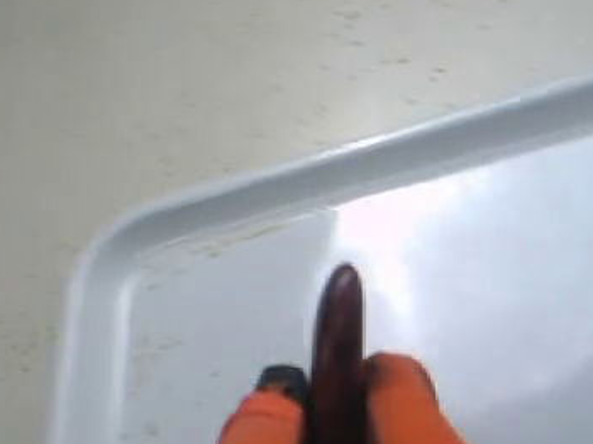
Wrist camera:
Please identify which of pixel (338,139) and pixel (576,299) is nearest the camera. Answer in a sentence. Of pixel (338,139) and pixel (576,299), nearest the camera position is pixel (576,299).
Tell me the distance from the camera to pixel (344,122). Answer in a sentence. The distance between the camera and pixel (344,122) comes out to 30.2 cm.
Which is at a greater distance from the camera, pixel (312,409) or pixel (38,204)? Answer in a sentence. Of pixel (312,409) and pixel (38,204), the one farther from the camera is pixel (38,204).
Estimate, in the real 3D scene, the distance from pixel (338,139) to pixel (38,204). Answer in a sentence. The Euclidean distance from pixel (338,139) to pixel (38,204) measures 12.2 cm.
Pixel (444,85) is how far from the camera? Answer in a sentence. The depth at pixel (444,85) is 29.6 cm.
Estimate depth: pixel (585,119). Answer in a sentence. Measured from the camera, pixel (585,119) is 26.4 cm away.
